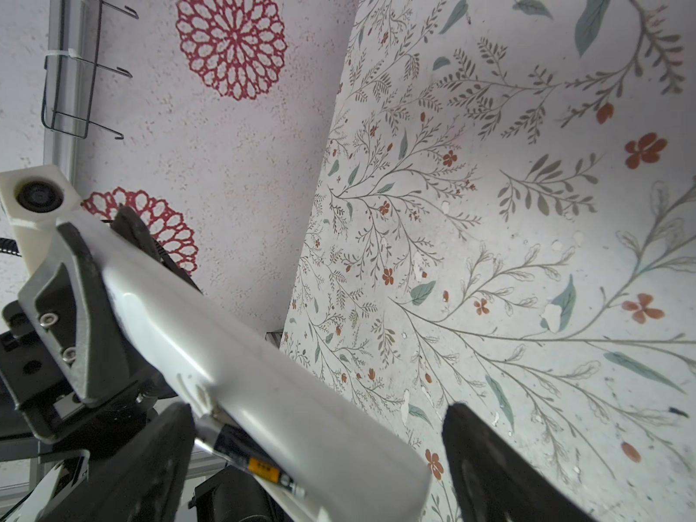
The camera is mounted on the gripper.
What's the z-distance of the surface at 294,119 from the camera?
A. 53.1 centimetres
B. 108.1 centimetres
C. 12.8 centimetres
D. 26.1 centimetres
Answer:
A
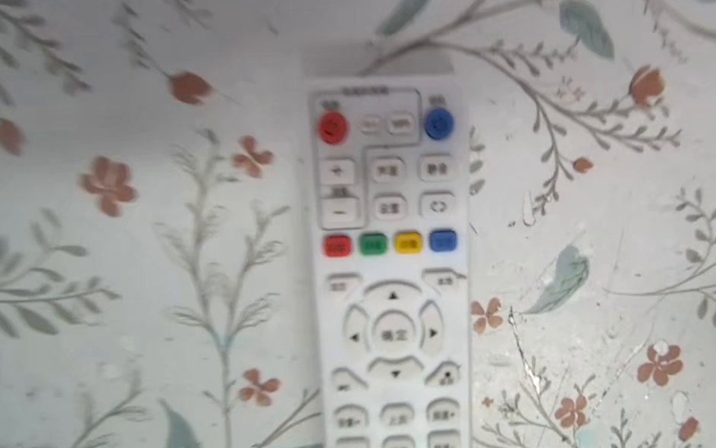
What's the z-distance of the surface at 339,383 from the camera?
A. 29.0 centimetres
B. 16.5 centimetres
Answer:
B
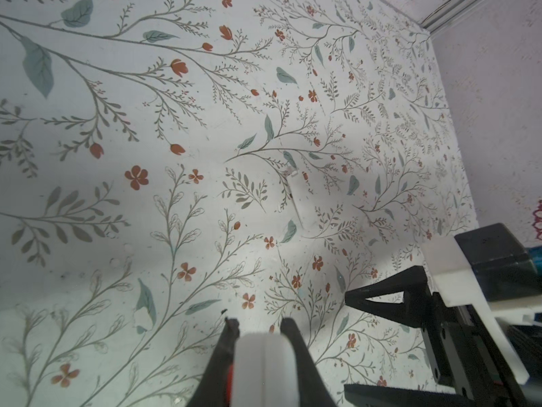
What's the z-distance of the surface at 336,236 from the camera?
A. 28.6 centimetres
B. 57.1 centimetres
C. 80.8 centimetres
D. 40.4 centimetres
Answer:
A
